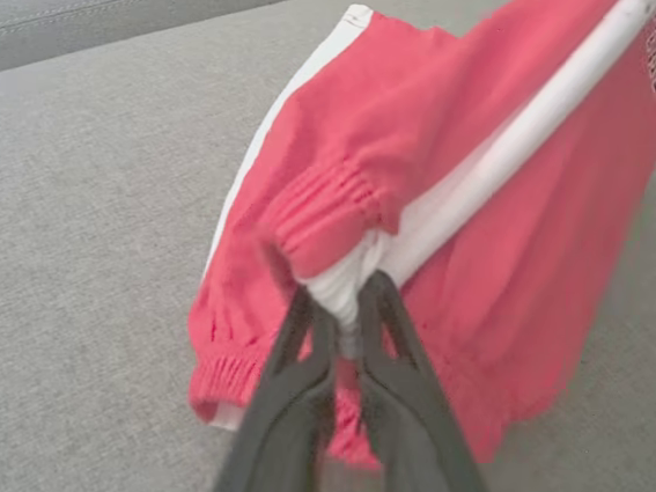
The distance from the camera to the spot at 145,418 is 20.5 cm.
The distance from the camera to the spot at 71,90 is 34.7 cm.
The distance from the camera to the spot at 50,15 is 49.8 cm.
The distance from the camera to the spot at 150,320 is 23.1 cm.
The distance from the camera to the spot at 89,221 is 26.4 cm.
